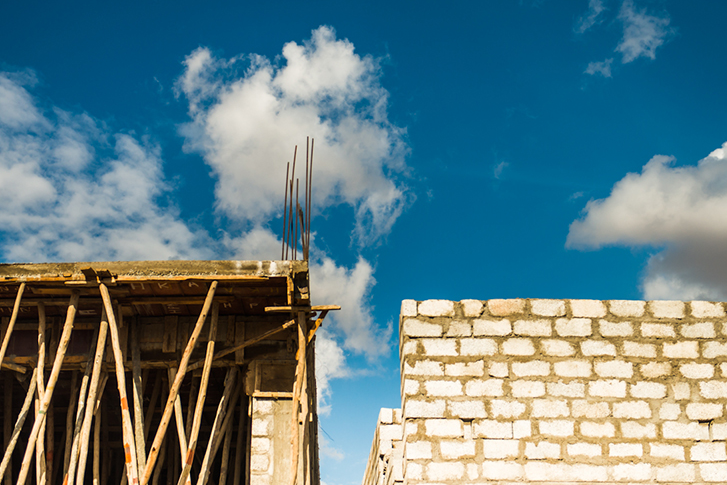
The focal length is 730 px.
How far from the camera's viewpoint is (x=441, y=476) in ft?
18.9

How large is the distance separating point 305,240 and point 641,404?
421cm

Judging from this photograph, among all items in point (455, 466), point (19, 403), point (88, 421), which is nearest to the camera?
point (455, 466)

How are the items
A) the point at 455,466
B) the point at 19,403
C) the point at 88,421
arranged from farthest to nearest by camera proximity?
the point at 19,403 > the point at 88,421 > the point at 455,466

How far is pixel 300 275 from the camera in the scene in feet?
25.6

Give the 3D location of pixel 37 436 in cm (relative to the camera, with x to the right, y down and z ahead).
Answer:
(-337, 201, 762)

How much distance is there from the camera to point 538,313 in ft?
20.2

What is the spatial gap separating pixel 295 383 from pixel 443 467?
8.55 ft

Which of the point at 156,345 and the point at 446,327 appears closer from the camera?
the point at 446,327

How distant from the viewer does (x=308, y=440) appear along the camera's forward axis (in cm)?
800

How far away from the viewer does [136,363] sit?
833 cm

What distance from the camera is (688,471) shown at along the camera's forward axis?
5749 millimetres

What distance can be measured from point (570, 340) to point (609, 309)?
447 mm

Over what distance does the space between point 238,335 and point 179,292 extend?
0.94 meters

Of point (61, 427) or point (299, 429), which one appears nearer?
point (299, 429)

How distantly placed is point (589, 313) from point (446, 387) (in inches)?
54.5

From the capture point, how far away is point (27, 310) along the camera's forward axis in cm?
859

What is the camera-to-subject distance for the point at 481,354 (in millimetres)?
6039

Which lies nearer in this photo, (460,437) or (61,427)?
(460,437)

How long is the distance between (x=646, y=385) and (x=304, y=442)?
11.8ft

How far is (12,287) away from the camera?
7987 mm

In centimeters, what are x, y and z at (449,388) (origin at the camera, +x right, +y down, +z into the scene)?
(71, 120, 596)

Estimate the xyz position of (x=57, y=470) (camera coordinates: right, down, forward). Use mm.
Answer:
(-4232, 3156, 10207)
